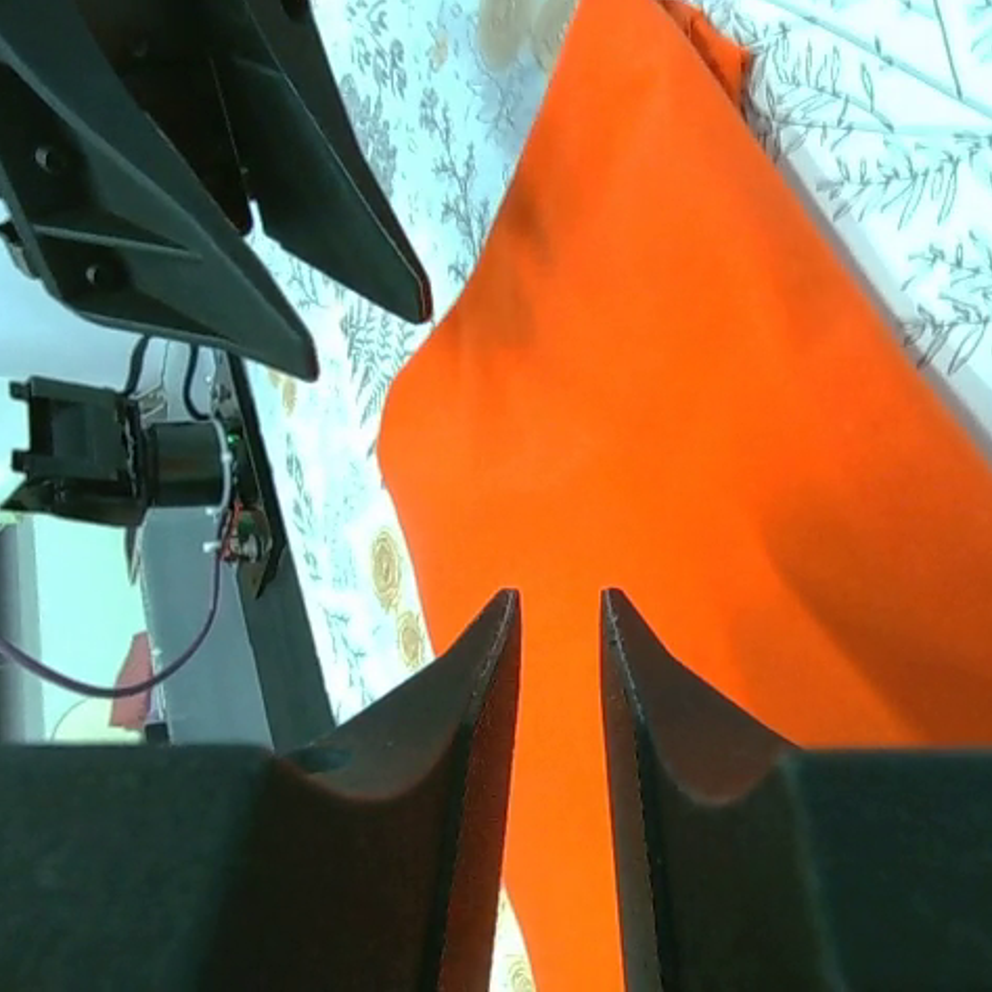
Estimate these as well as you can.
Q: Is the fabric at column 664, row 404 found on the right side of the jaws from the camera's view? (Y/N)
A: Y
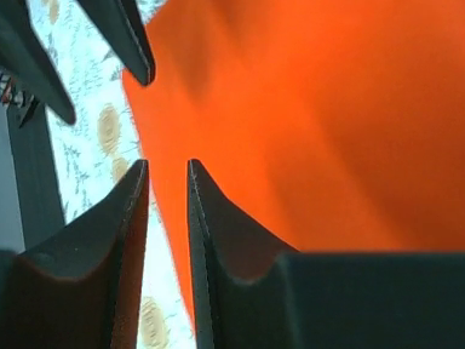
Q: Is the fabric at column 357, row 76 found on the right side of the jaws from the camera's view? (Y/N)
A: Y
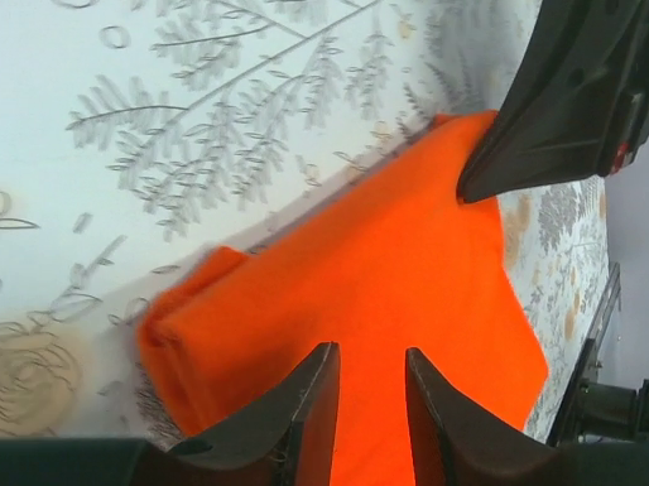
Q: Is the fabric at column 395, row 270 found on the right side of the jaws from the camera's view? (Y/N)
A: Y
